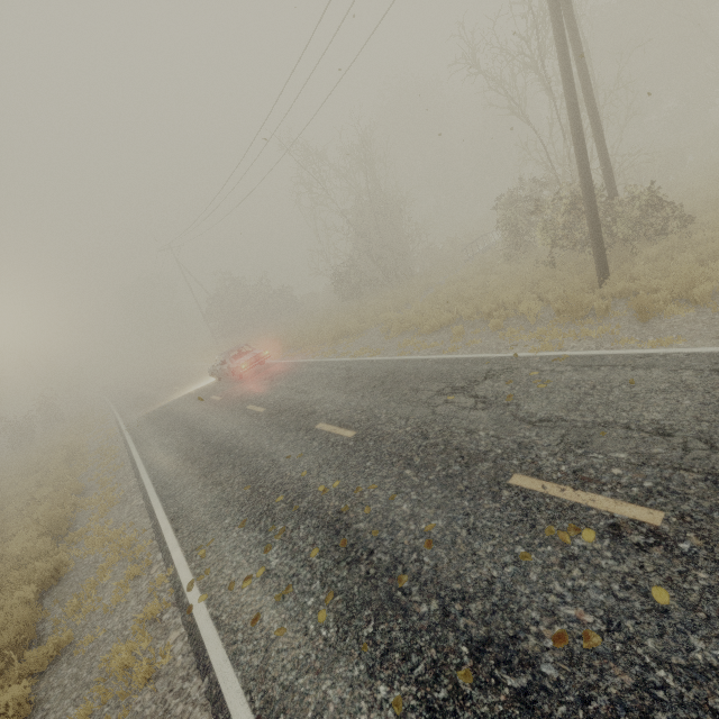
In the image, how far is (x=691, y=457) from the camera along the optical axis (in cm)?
377

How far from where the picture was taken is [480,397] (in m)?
6.71

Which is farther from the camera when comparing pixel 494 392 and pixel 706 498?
pixel 494 392

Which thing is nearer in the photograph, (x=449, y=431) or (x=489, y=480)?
(x=489, y=480)

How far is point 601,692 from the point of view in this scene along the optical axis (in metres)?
2.46

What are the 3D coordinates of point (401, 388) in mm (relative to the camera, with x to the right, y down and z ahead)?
(1009, 686, 8609)

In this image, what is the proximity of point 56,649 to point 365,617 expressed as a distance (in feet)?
16.9

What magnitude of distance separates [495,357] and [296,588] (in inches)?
241

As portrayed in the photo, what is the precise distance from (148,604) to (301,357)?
12.8m

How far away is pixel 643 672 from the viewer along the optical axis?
246cm

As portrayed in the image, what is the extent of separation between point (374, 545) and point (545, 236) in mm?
11849

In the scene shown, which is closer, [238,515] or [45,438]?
[238,515]

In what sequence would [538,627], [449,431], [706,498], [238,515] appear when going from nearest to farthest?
[538,627]
[706,498]
[449,431]
[238,515]

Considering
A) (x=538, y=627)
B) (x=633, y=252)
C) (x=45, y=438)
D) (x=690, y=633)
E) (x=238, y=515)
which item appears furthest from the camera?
(x=45, y=438)

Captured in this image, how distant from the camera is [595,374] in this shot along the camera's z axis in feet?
19.4

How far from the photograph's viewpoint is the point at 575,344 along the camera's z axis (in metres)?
7.55

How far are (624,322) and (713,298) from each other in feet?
4.95

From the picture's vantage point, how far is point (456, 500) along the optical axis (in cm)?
458

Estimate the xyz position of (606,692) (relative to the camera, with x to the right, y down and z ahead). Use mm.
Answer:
(1684, 2275, 2455)

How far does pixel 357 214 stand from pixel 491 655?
26.1 m
